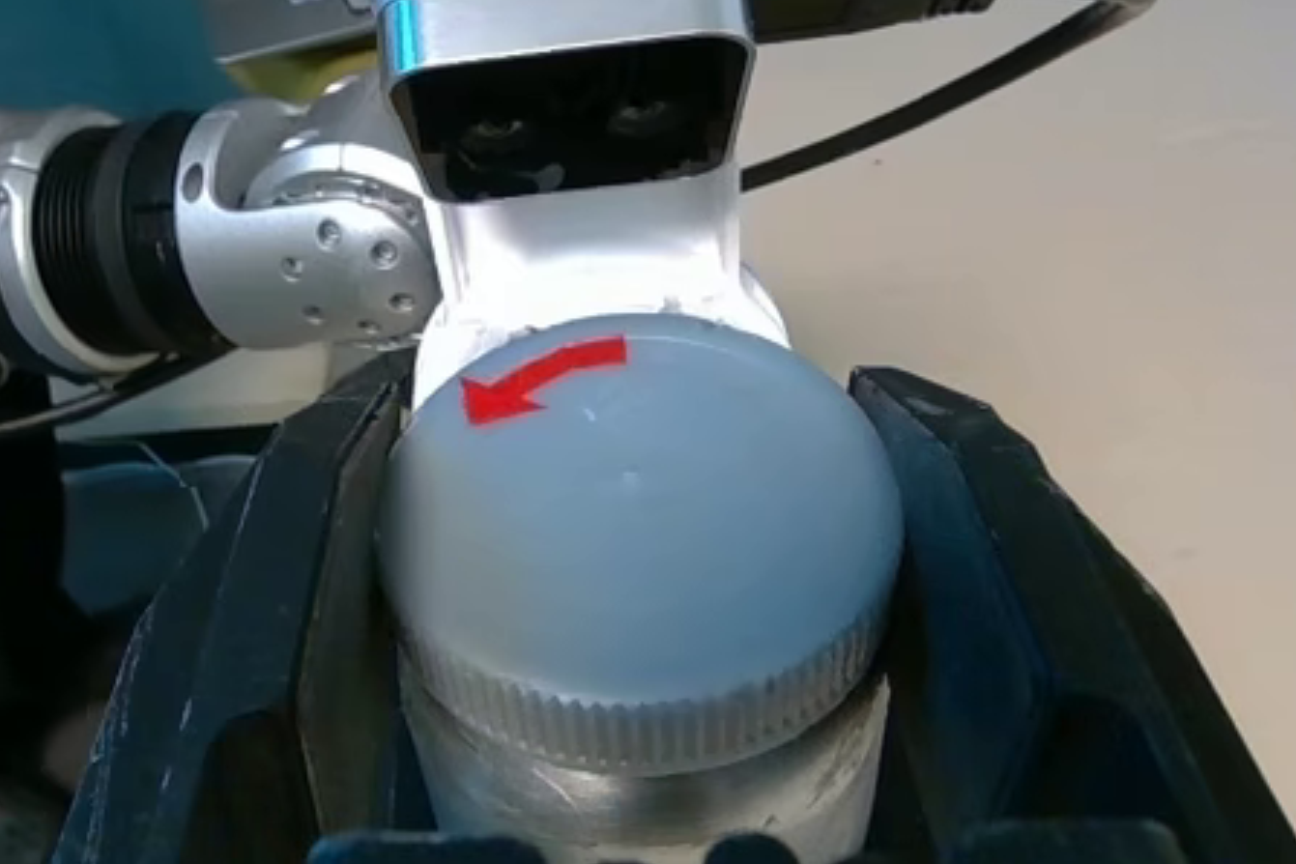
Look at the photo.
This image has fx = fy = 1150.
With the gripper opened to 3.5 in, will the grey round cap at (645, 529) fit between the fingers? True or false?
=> True.
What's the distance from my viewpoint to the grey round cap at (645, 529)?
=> The grey round cap at (645, 529) sits about 10.0 cm away.
